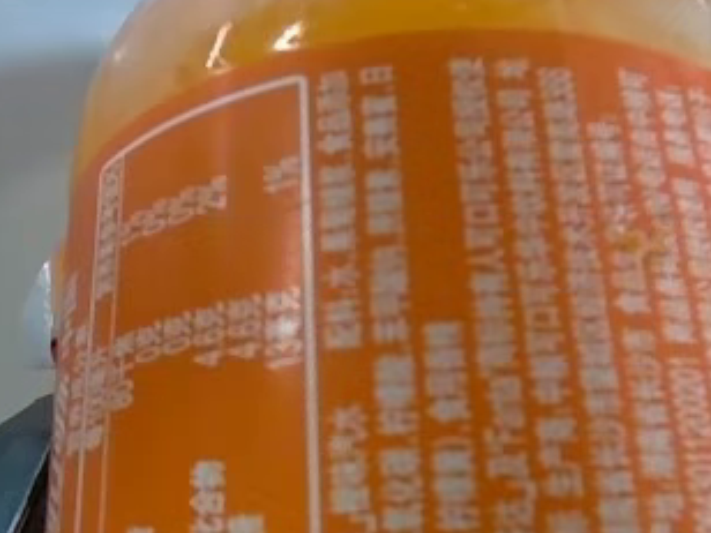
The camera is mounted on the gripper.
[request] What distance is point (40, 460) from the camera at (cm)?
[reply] Depth: 7.1 centimetres.
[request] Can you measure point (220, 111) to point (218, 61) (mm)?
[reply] roughly 5 millimetres
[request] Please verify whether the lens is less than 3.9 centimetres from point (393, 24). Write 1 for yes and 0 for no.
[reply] 0
